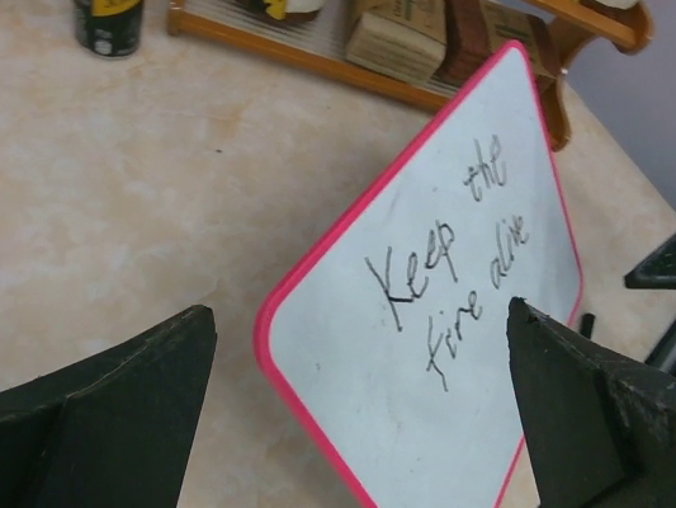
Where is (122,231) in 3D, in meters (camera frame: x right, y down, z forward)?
(-0.170, -0.018, 0.395)

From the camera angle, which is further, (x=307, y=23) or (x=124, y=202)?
(x=307, y=23)

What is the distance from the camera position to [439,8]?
22.35 inches

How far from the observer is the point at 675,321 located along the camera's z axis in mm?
602

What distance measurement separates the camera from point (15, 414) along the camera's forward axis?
6.7 centimetres

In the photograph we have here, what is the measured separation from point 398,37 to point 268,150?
0.624 ft

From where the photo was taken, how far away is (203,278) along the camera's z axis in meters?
0.403

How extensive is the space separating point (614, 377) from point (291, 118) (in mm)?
463

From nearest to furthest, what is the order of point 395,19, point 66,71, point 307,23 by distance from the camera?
point 66,71 → point 395,19 → point 307,23

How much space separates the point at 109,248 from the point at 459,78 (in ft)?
1.455

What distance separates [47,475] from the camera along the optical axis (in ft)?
0.236

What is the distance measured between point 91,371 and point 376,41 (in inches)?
19.87

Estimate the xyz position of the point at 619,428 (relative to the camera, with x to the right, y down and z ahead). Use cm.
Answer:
(4.9, 3.0, 8.4)

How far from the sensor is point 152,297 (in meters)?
0.382

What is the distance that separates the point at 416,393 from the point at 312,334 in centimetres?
9.9

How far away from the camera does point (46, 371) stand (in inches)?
13.24

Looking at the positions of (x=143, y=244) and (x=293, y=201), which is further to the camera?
(x=293, y=201)

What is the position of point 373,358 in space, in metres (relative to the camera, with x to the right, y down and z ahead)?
(0.020, 0.058, 0.273)

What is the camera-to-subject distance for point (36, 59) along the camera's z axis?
432 mm

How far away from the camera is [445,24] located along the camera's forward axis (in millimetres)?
587

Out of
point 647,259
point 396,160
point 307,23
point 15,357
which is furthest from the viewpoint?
point 307,23

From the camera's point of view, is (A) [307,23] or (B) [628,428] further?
(A) [307,23]

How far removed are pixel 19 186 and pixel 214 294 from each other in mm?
168
